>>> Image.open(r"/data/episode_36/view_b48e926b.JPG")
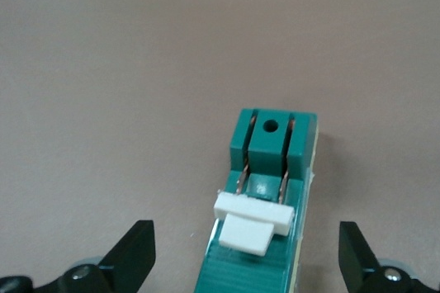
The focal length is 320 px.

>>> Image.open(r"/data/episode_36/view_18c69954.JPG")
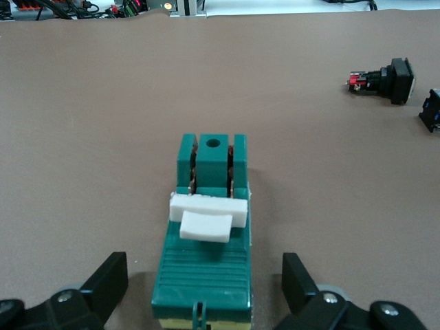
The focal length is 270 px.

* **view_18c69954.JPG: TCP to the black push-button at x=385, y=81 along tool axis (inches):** 6
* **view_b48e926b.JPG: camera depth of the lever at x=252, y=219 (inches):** 6
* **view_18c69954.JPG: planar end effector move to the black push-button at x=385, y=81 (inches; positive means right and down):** [+8, -6]
